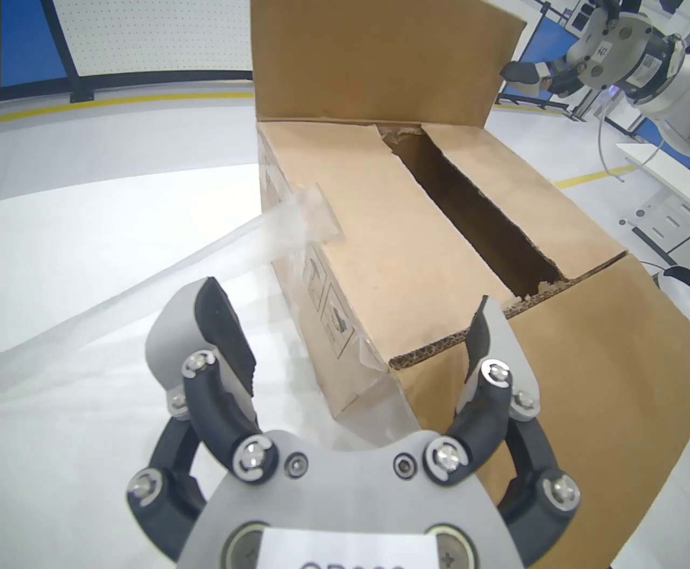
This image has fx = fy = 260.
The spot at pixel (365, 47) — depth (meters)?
Approximately 0.213 m.
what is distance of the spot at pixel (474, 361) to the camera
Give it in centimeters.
Approximately 10.2 cm.
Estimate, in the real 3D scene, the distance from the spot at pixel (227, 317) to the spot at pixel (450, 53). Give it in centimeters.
Approximately 32.4 cm.
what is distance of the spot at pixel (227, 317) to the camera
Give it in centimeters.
Approximately 10.1 cm.
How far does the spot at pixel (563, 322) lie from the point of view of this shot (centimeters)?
Approximately 16.4 cm.
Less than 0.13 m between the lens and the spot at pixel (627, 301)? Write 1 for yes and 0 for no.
0
